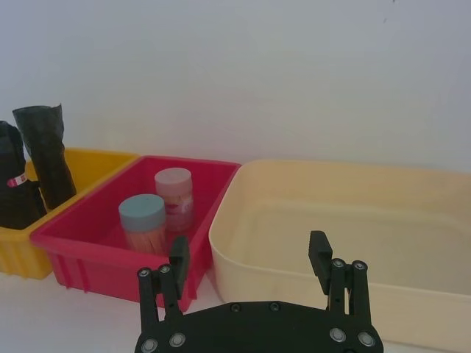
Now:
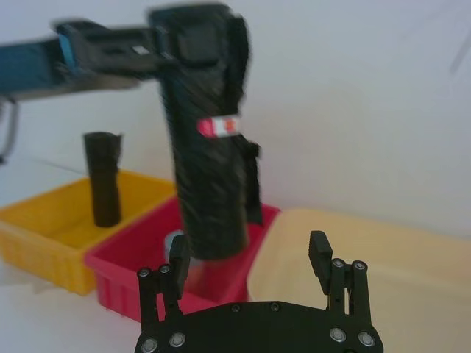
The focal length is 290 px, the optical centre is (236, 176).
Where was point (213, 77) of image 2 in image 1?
moved
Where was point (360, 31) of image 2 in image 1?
out of view
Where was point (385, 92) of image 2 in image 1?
[355, 52]
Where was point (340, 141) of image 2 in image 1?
[314, 108]
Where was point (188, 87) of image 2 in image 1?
moved
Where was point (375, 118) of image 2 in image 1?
[347, 81]
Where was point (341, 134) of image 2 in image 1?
[315, 101]
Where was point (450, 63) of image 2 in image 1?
[417, 16]
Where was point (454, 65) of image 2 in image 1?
[421, 17]
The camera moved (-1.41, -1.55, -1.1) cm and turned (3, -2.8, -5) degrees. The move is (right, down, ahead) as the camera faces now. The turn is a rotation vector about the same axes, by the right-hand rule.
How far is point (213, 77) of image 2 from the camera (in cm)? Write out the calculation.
Same point in image 1: it moved, so can't triangulate
Depth ≈ 21.0 cm
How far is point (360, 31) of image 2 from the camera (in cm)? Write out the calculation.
Same point in image 1: out of view, so can't triangulate
Depth ≈ 39.6 cm
